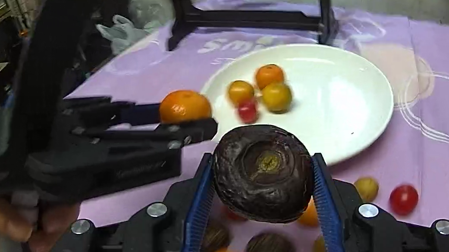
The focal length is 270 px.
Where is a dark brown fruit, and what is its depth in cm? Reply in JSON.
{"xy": [263, 167], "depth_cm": 10.5}
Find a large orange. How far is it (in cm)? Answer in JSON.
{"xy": [179, 105], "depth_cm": 19.5}
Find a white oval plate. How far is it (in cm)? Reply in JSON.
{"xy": [342, 105], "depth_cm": 34.9}
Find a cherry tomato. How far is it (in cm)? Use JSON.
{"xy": [404, 197], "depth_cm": 20.9}
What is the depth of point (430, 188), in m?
0.226
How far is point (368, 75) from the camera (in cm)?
36.4
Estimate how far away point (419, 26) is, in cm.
48.3
